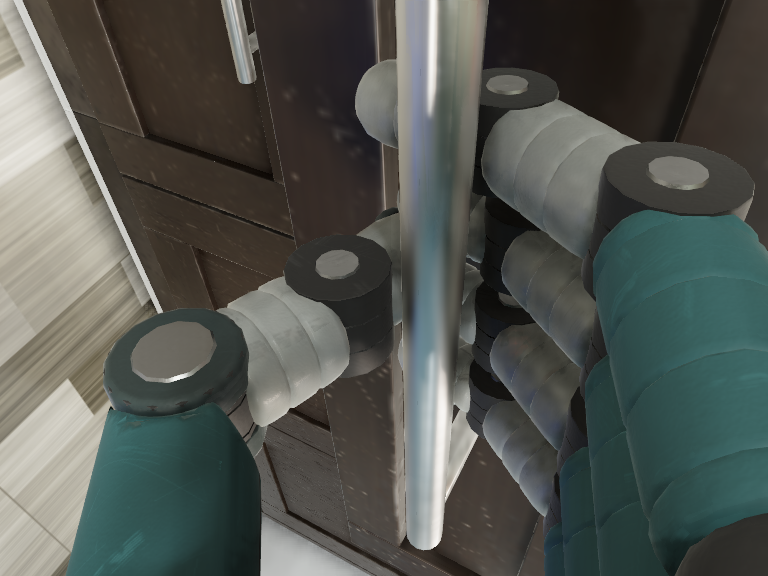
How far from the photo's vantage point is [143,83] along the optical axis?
550 millimetres

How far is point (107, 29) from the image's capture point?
1.697 feet

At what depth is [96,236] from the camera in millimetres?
855

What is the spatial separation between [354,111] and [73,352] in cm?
86.1

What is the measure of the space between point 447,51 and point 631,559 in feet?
0.208

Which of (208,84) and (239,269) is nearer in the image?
(208,84)

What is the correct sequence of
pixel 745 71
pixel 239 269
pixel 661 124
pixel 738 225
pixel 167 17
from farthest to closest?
pixel 239 269, pixel 167 17, pixel 661 124, pixel 745 71, pixel 738 225

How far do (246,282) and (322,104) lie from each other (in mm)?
559

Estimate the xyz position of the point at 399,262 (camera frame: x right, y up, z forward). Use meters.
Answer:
(0.003, 0.005, 0.124)

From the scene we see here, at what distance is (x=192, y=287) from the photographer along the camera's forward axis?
2.471 feet

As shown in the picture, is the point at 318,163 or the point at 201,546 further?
the point at 318,163

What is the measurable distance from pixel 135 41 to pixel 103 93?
0.081 meters

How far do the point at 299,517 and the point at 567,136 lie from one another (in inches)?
48.04

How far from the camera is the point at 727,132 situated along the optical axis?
0.114m

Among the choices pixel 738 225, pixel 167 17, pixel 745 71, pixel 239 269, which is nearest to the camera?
pixel 738 225

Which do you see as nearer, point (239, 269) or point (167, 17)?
point (167, 17)

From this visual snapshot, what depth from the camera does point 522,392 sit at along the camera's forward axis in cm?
12.1

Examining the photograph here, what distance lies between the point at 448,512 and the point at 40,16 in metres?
0.645

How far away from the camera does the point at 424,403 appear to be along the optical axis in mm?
143

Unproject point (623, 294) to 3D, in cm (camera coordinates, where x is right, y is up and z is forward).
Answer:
(2.6, -0.1, 6.8)

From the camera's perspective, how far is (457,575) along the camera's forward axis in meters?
0.344

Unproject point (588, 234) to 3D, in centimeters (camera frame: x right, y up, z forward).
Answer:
(2.7, 0.7, 8.5)

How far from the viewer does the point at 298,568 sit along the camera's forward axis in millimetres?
1244
